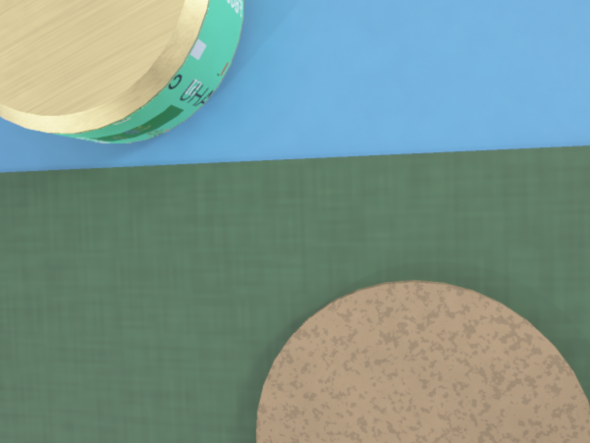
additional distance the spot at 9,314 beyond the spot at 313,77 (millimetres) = 25
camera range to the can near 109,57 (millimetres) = 131
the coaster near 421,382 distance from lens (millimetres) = 149
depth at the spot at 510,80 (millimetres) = 145
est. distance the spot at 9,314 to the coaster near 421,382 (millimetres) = 142
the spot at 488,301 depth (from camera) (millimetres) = 144
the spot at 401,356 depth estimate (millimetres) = 149
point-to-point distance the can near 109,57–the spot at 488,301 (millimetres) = 122
